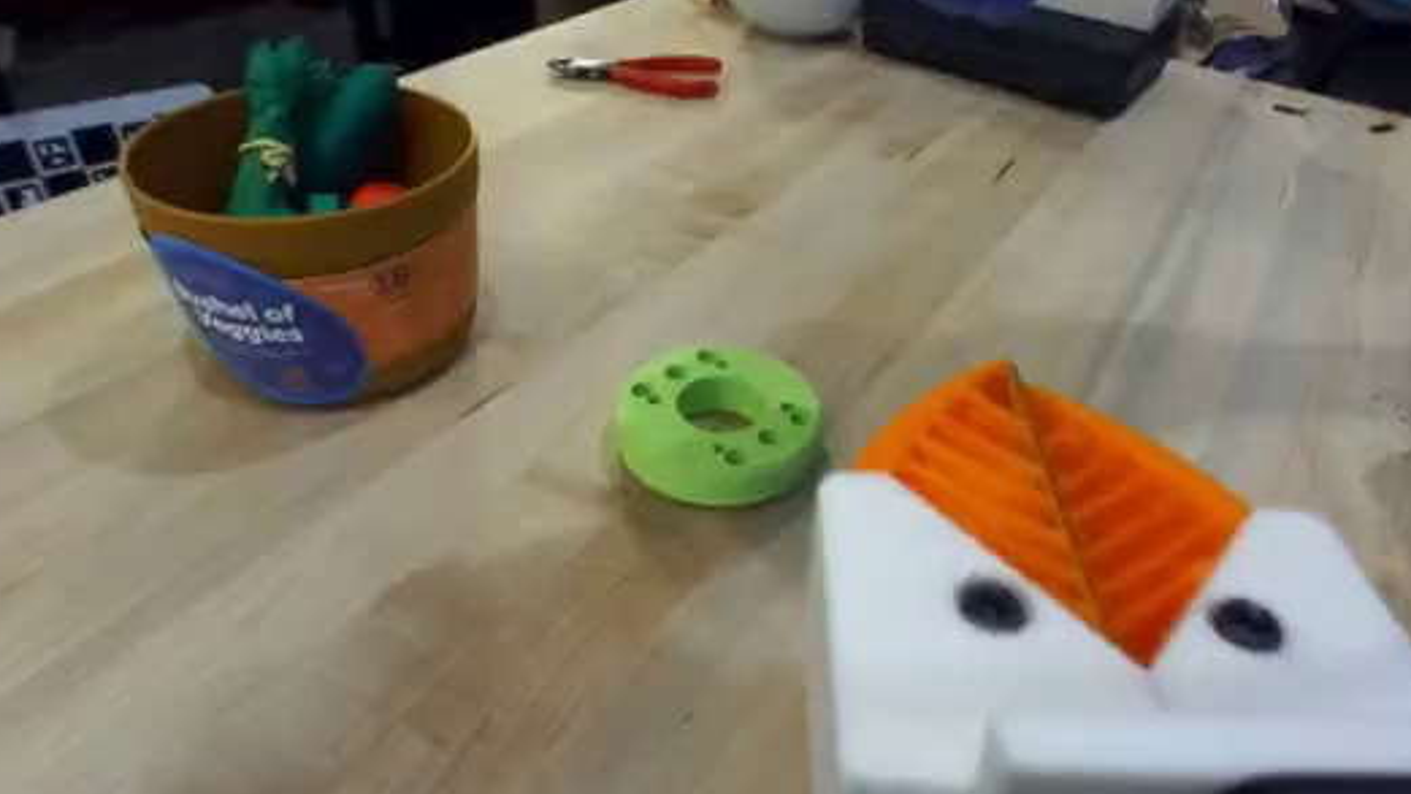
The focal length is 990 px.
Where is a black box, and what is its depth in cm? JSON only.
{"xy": [1052, 50], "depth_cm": 76.7}
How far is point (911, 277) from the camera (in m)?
0.556
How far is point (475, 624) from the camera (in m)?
0.342
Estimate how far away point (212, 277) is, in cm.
37.4
